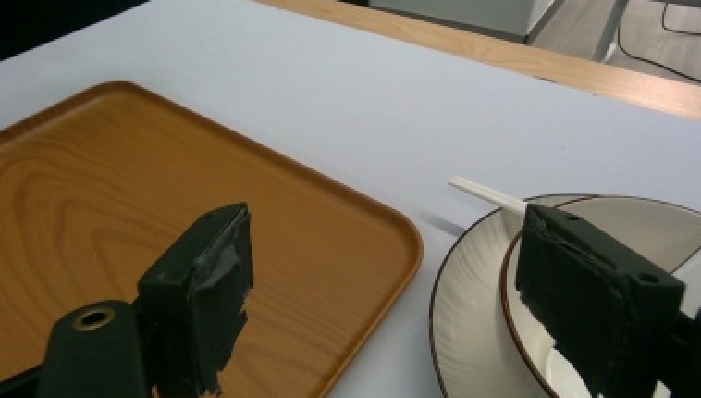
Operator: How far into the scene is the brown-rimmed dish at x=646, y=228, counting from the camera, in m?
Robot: 0.179 metres
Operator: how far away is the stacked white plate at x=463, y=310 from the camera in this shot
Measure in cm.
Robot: 20.4 centimetres
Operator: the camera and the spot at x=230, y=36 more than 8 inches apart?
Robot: Yes
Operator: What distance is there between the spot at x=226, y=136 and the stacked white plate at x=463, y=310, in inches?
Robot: 9.4 inches
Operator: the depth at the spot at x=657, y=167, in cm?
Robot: 29.5 centimetres
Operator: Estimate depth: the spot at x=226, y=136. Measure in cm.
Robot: 34.1 centimetres
